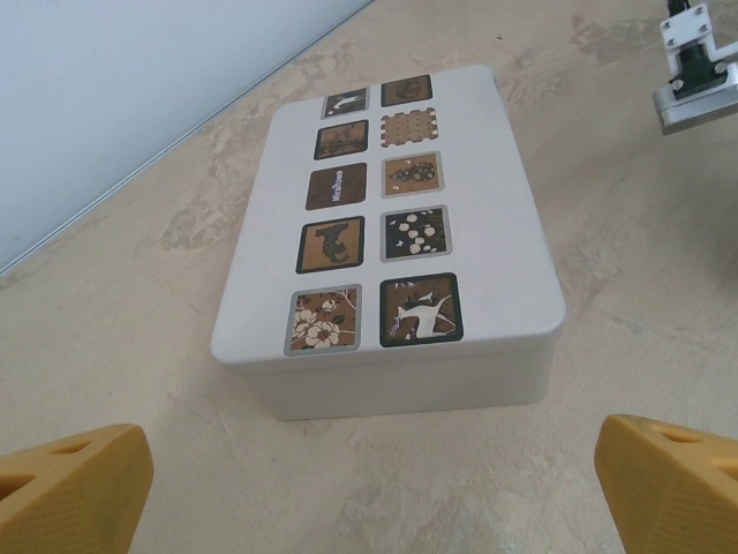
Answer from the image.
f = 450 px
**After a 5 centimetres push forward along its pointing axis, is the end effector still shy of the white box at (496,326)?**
yes

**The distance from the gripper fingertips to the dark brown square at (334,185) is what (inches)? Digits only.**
8.7

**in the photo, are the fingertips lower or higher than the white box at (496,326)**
lower

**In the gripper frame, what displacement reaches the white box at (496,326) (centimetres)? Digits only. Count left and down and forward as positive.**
[-5.9, 3.9, 10.5]

